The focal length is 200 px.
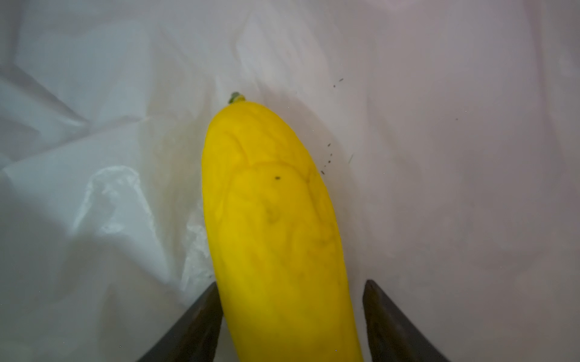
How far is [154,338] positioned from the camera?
0.310ft

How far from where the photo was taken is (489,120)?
132 millimetres

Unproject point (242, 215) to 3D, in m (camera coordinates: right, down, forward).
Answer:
(-0.016, 0.012, 0.068)

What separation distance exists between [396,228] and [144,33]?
16.4 centimetres

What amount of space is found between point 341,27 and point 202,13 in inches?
3.02

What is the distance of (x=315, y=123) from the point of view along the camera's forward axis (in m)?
0.112

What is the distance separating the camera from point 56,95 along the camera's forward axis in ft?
0.305

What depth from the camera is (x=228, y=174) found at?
7.2cm

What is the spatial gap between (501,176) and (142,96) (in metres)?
0.213

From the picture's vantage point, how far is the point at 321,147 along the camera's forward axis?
112 millimetres

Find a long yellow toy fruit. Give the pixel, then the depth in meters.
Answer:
(276,219), 0.067 meters

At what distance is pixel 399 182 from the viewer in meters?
0.119

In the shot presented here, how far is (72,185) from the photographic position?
91 millimetres

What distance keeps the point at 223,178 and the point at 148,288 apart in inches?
2.70

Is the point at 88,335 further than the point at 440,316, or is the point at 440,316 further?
the point at 440,316

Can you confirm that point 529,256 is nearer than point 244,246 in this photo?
No

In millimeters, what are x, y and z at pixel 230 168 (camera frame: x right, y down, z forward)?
(-22, -3, 72)

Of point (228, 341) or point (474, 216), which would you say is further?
point (474, 216)
